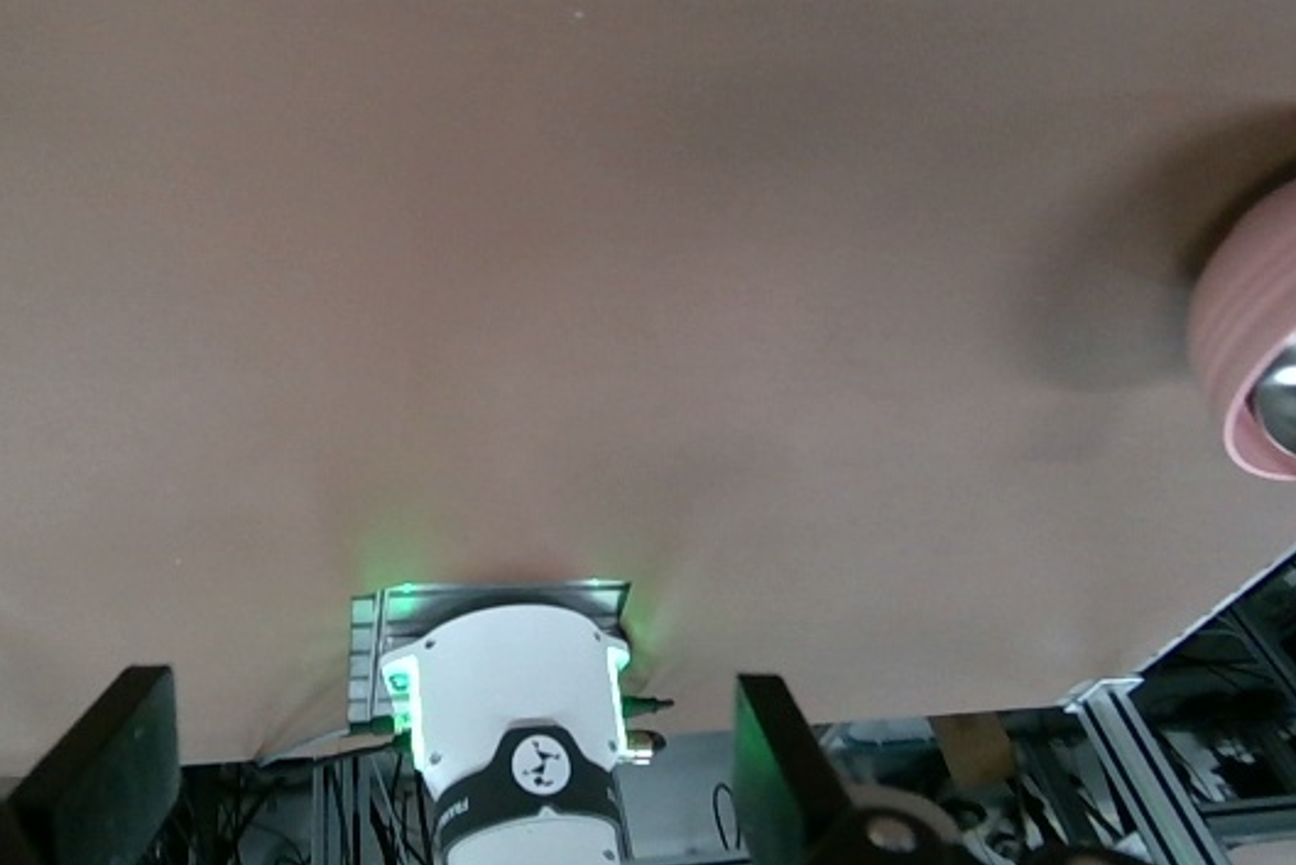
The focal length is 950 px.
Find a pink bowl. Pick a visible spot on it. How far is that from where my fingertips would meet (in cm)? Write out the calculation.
Where the fingertips would meet: pixel (463, 694), depth: about 16.4 cm
Pink bowl: pixel (1245, 309), depth: about 44.8 cm
Ahead = object depth - fingertip depth = 44.8 - 16.4 = 28.4 cm
Right of the fingertips: about 35.5 cm
Down from the fingertips: about -7.9 cm
Total distance = sqrt(ahead^2 + right^2 + down^2) = sqrt(28.4^2 + 35.5^2 + (-7.9)^2) = 46.1 cm
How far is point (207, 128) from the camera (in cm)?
38.2
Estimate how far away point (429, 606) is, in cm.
66.0
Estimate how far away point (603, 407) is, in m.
0.535
